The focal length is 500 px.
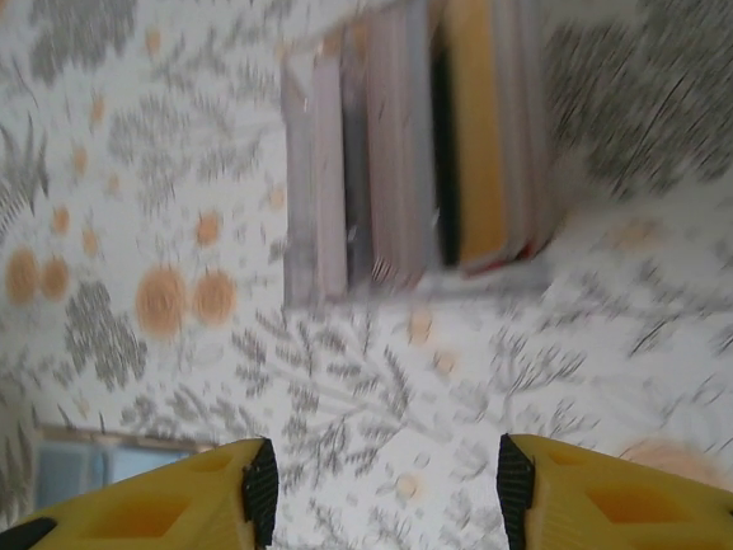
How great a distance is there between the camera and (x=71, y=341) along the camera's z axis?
1.069 ft

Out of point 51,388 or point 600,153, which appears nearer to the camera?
point 600,153

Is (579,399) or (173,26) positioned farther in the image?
(173,26)

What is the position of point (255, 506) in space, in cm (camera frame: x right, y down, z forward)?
(-1.8, 3.8, 8.1)

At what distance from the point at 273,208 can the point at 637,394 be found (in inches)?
7.13

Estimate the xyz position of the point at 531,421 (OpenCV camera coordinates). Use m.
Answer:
(0.063, 0.055, 0.187)

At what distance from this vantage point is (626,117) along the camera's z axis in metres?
0.178

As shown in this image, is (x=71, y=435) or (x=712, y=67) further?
(x=71, y=435)

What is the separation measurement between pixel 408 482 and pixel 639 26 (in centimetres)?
20.0

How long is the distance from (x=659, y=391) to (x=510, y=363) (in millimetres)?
52

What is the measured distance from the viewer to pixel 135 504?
70 mm

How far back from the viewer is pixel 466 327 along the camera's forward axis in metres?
0.202

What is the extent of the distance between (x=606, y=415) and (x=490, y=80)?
0.403 ft

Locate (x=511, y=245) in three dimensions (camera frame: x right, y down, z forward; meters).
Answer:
(0.038, -0.008, 0.128)

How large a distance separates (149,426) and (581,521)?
277 mm

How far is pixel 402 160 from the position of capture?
14.9 cm

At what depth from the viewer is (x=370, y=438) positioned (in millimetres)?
219

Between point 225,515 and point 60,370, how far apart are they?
0.321m

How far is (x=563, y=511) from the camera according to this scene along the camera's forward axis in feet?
0.207

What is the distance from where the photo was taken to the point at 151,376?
0.944 ft

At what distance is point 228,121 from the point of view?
0.896ft

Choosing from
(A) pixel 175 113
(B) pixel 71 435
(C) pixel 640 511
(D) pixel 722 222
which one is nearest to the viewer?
(C) pixel 640 511

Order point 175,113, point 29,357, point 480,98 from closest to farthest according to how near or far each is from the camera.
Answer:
point 480,98 → point 175,113 → point 29,357
